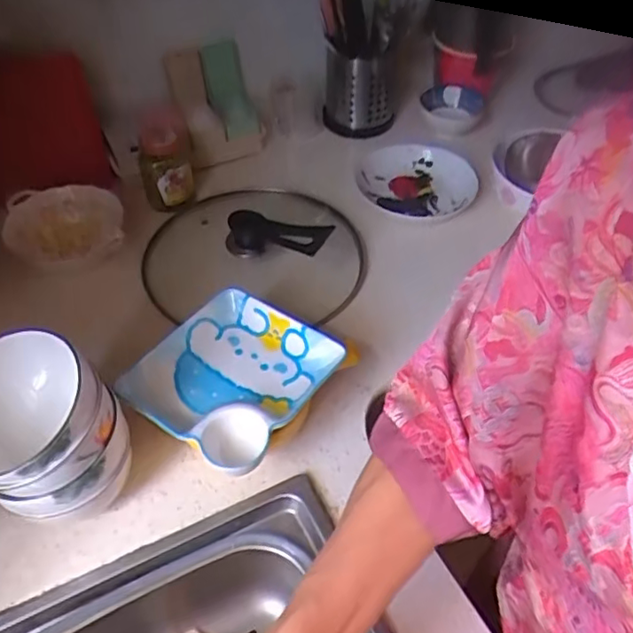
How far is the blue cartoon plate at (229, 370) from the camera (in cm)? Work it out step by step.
Edge pixels: (280, 310), (175, 437)
True span ≈ 16.8 cm
Apparent span = √((280 - 175)² + (437 - 310)²) = 165 px
Focal length ≈ 610 px
Distance from the camera = focal length · true span / apparent span = 610 · 16.8 / 165 = 62.1 cm
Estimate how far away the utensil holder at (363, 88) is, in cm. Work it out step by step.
Edge pixels: (326, 39), (383, 132)
True span ≈ 19.0 cm
Apparent span = √((383 - 326)² + (132 - 39)²) = 109 px
Distance from the camera = focal length · true span / apparent span = 610 · 19.0 / 109 = 106.3 cm
